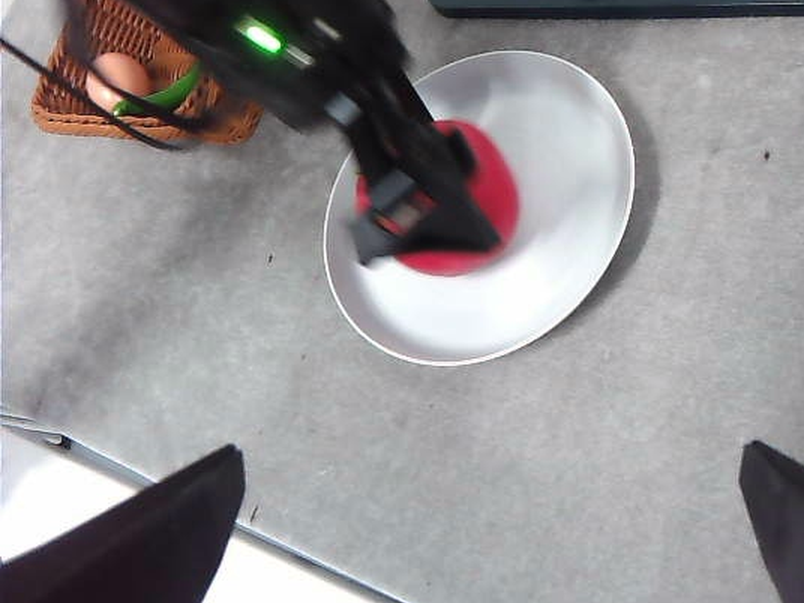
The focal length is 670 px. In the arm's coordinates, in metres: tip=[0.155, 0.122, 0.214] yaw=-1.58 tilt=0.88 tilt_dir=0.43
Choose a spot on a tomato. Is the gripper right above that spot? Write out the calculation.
Tomato: at (488, 192)
Going straight down, the gripper lands at: (706, 538)
Offset right in the picture ~ -0.078 m
Offset up in the picture ~ 0.162 m
Picture right, in the arm's axes = (cos(yaw), sin(yaw)) = (cos(-1.58), sin(-1.58)) = (-0.009, -1.000)
Picture up, in the arm's axes = (-sin(yaw), cos(yaw)) = (1.000, -0.009)
Move = offset right * picture right + offset up * picture up = -0.078 * (-0.009, -1.000) + 0.162 * (1.000, -0.009) = (0.163, 0.077) m
Goal = tip + move = (0.155, 0.122) + (0.163, 0.077) = (0.318, 0.199) m
Distance to move = sqrt(0.163**2 + 0.077**2) = 0.180 m
Lined up (within 0.02 m)? 0.180 >= 0.02, so no
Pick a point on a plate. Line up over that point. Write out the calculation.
Plate: at (570, 141)
Going straight down, the gripper lands at: (706, 538)
Offset right in the picture ~ -0.045 m
Offset up in the picture ~ 0.204 m
Picture right, in the arm's axes = (cos(yaw), sin(yaw)) = (cos(-1.58), sin(-1.58)) = (-0.009, -1.000)
Picture up, in the arm's axes = (-sin(yaw), cos(yaw)) = (1.000, -0.009)
Move = offset right * picture right + offset up * picture up = -0.045 * (-0.009, -1.000) + 0.204 * (1.000, -0.009) = (0.204, 0.043) m
Goal = tip + move = (0.155, 0.122) + (0.204, 0.043) = (0.359, 0.165) m
Distance to move = sqrt(0.204**2 + 0.043**2) = 0.208 m
Already lined up (within 0.02 m)? 0.208 >= 0.02, so no
